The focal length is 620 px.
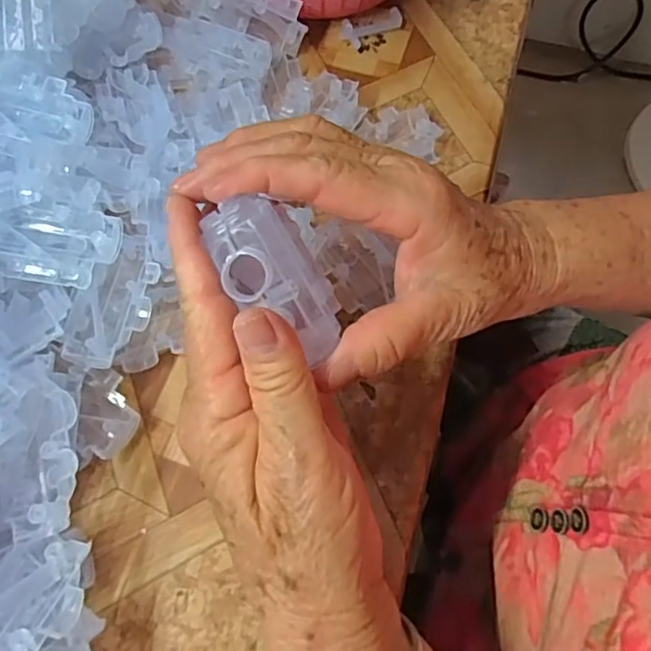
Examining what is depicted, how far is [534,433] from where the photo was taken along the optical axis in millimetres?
376

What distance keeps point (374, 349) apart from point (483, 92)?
0.23 meters

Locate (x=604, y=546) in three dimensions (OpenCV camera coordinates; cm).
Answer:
(11.6, 9.0, 28.1)

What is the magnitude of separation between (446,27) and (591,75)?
1.12 m

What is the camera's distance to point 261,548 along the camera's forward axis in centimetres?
21.3

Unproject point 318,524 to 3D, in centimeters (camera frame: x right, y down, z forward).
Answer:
(-0.3, 6.1, 20.9)

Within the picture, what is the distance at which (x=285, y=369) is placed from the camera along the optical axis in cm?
21.0

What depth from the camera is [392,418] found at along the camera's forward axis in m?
0.31

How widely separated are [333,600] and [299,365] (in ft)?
0.25

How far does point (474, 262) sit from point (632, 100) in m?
1.30

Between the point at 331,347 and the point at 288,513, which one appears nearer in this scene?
the point at 288,513

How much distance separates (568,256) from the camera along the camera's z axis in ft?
0.92

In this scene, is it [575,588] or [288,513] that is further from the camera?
[575,588]

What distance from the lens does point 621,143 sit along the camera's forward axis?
1299 millimetres

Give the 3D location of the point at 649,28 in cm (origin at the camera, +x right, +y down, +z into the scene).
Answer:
(69.5, -64.1, 127.6)

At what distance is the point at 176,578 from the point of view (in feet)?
0.95

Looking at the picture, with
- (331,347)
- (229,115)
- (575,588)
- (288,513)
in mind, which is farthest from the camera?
(229,115)

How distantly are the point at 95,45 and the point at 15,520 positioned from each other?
27.7 centimetres

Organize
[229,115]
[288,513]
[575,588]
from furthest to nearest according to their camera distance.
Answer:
[229,115] → [575,588] → [288,513]

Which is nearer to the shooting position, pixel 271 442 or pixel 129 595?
pixel 271 442

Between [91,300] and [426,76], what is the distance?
0.25 metres

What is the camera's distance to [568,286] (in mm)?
286

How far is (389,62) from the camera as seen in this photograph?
39.8 cm
